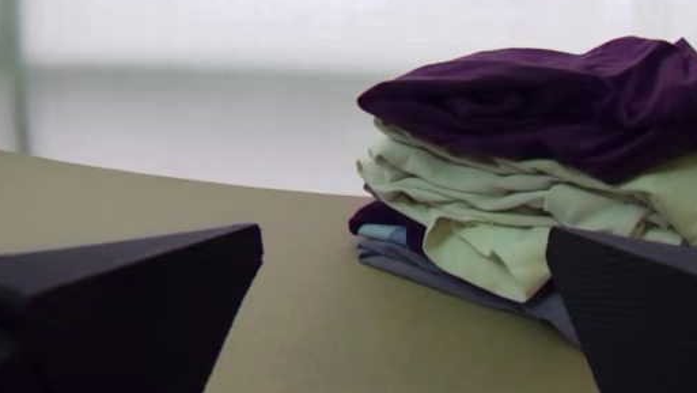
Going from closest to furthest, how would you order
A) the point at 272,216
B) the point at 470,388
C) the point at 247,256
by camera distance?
the point at 247,256, the point at 470,388, the point at 272,216

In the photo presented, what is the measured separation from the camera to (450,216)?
369mm

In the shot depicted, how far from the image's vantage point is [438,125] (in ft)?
1.146

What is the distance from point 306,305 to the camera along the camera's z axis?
1.179ft

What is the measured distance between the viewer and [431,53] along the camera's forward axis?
584 millimetres

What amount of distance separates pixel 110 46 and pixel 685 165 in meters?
0.769

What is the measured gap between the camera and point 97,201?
52.8cm

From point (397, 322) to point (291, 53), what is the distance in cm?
41.6

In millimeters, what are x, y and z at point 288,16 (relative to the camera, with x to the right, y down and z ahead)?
(-86, -240, 599)

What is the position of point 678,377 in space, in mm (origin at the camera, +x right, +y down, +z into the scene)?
(49, 31, 55)

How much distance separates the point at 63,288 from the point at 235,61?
629 mm

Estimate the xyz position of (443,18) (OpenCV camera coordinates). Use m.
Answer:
(0.122, -0.230, 0.565)

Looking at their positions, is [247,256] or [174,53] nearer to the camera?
[247,256]

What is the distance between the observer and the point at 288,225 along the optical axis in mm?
502

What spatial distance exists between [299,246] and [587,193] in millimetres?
272

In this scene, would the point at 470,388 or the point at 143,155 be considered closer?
the point at 470,388

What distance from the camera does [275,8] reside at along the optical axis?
23.55 inches

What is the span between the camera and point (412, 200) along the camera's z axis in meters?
0.406

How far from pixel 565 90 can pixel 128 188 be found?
1.755ft

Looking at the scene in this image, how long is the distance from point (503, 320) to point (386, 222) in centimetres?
15.0

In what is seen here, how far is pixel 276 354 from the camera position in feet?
0.993

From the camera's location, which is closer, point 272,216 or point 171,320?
point 171,320

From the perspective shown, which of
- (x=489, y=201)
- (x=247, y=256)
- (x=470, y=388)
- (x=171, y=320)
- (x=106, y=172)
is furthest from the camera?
(x=106, y=172)
